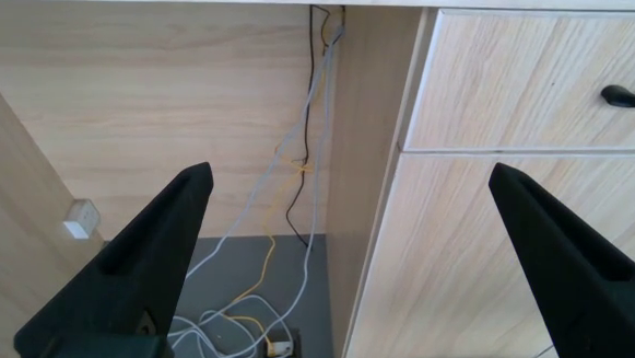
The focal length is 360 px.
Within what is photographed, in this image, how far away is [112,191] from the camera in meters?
1.027

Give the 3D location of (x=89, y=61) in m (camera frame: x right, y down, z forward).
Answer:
(-0.464, -0.237, 0.756)

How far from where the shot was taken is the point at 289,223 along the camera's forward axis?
114.3cm

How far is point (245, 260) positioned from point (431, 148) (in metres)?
0.870

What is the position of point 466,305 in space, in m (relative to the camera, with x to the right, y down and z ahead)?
(0.237, 0.203, 0.568)

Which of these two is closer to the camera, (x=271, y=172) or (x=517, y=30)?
(x=517, y=30)

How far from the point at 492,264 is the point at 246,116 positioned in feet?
1.976

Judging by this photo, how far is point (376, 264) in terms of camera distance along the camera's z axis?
470mm

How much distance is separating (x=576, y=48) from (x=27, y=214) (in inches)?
41.76

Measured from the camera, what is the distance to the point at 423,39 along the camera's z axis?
10.85 inches

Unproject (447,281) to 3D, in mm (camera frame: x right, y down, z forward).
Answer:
(186, 149, 514)

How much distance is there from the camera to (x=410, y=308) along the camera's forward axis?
564 millimetres

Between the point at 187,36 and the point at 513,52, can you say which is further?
the point at 187,36

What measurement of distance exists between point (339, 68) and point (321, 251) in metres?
0.601

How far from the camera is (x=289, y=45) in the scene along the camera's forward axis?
0.732 m

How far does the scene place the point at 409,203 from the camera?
394mm

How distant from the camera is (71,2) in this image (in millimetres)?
678

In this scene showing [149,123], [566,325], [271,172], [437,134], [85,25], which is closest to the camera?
[566,325]

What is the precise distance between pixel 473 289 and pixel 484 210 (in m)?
0.181

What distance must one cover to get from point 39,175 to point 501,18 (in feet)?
3.363

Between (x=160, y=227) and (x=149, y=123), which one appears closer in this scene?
(x=160, y=227)

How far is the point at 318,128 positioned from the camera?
0.870 metres

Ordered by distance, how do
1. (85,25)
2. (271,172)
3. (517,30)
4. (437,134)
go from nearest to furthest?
(517,30) → (437,134) → (85,25) → (271,172)
